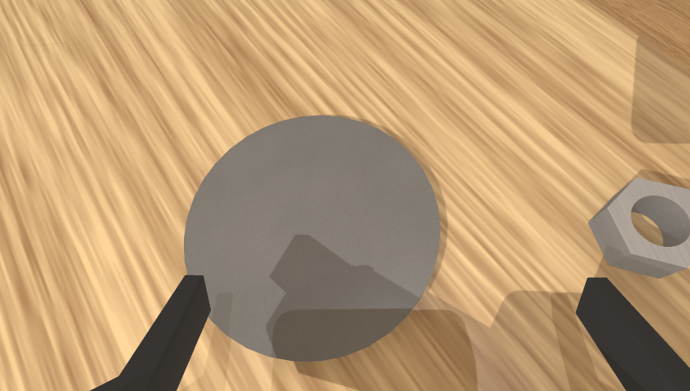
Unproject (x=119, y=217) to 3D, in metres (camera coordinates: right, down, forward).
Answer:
(-0.085, 0.008, 0.156)

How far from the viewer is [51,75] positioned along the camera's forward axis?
0.189 metres

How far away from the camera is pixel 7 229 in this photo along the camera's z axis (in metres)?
0.159

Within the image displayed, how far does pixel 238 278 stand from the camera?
0.454ft

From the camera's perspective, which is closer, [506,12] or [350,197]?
[350,197]

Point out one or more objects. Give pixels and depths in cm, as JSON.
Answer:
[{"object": "coaster", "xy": [313, 238], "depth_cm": 14.2}, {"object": "nut", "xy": [630, 243], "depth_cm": 12.2}]

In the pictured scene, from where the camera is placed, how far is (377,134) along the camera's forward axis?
0.156 metres

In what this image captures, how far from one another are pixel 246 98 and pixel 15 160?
0.098 meters

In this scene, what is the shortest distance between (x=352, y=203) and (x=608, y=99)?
0.105 metres

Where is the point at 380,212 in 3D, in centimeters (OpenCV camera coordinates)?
(1.2, 0.6, 14.4)

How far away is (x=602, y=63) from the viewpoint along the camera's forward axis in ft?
0.541

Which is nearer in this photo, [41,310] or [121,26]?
[41,310]

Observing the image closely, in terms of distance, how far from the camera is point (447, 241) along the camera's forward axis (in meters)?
0.141

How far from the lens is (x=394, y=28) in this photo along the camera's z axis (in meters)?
0.182

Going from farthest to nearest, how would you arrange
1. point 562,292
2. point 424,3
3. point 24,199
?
point 424,3 → point 24,199 → point 562,292

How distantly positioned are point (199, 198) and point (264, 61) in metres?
0.068

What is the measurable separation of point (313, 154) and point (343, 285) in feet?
0.165

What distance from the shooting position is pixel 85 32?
0.652 ft
